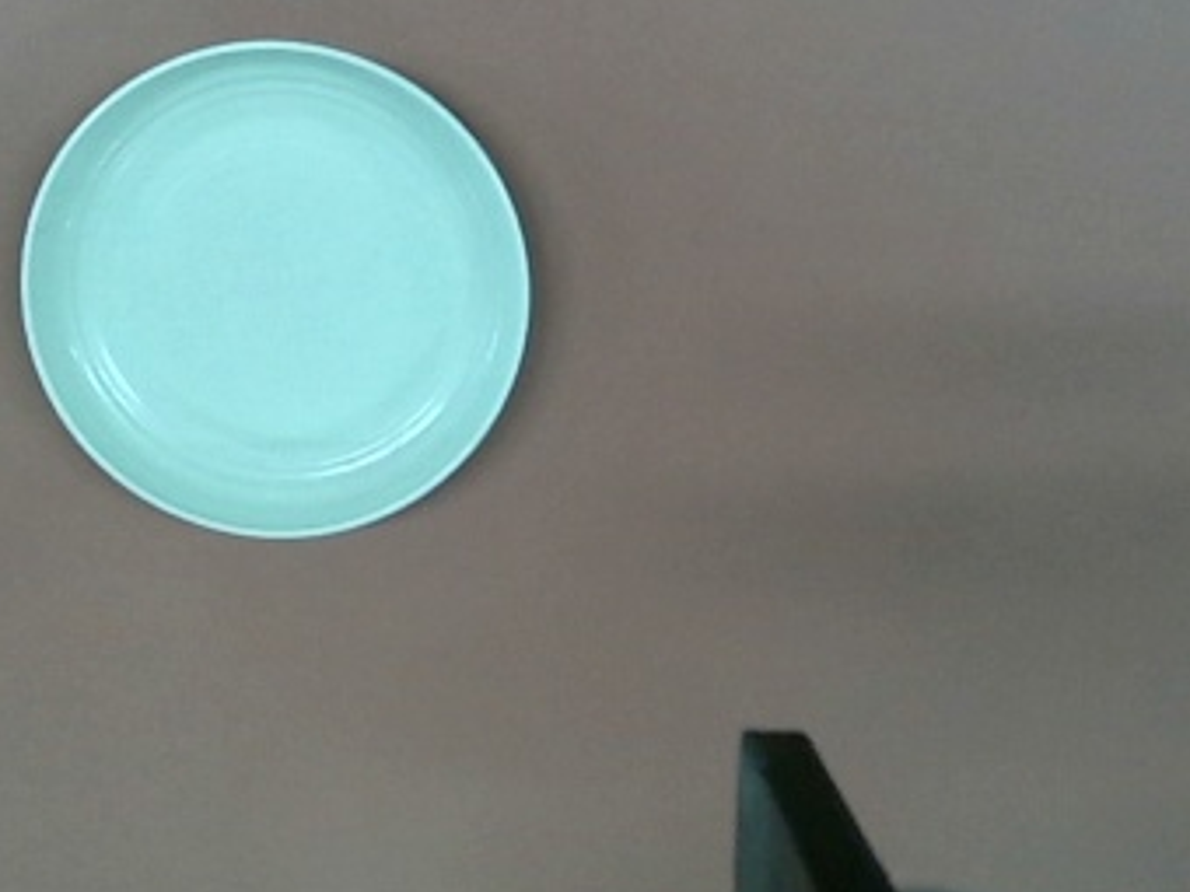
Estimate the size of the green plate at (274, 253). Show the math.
Physical size: about 19.9 cm
Opposite edges: (22, 290), (526, 290)
Size in the image = 526 - 22 = 504 px
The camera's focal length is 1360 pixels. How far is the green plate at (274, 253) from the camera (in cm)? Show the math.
Depth = focal length * physical size / size in the image = 1360 * 19.9 / 504 = 53.7 cm
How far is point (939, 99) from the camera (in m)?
0.532
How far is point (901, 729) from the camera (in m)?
0.583
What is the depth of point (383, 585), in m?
0.577
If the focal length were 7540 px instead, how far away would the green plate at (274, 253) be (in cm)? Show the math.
Depth = focal length * physical size / size in the image = 7540 * 19.9 / 504 = 297.7 cm
